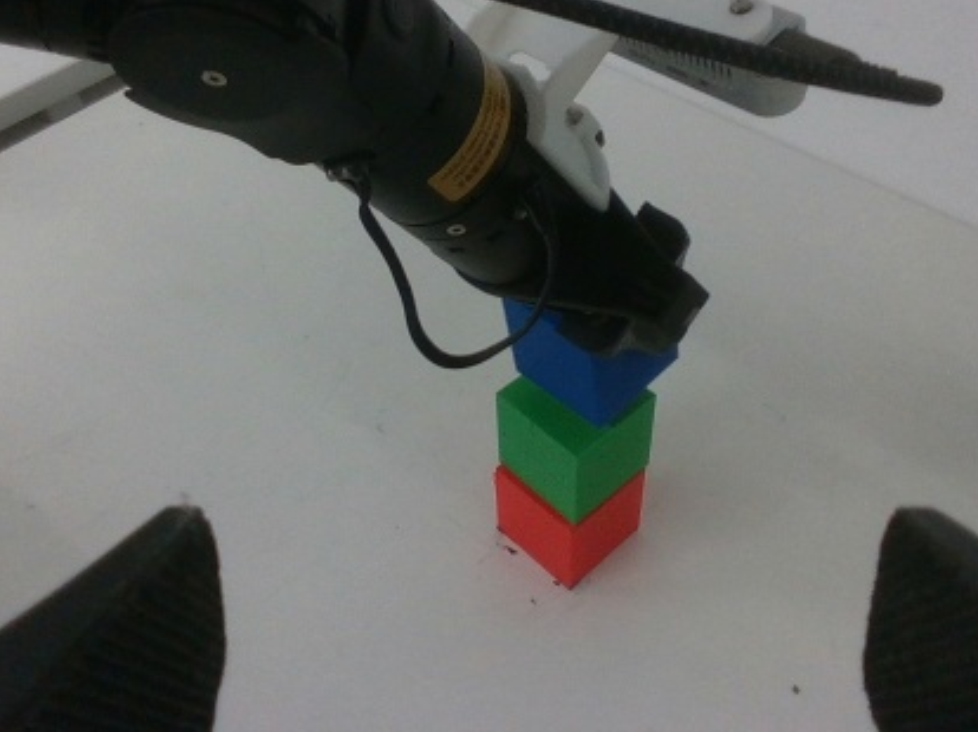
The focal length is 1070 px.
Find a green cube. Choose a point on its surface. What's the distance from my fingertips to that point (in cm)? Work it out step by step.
Where the fingertips would meet: pixel (547, 589), depth ≈ 11.9 cm
Green cube: pixel (572, 459), depth ≈ 44.0 cm
Ahead = object depth − fingertip depth = 44.0 − 11.9 = 32.1 cm
Right of the fingertips ≈ 2.8 cm
Down from the fingertips ≈ 3.2 cm
Total distance = √(ahead² + right² + down²) = √(32.1² + 2.8² + 3.2²) = 32.4 cm
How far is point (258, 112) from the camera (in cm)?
25.3
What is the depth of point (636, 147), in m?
0.736
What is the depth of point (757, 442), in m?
0.566
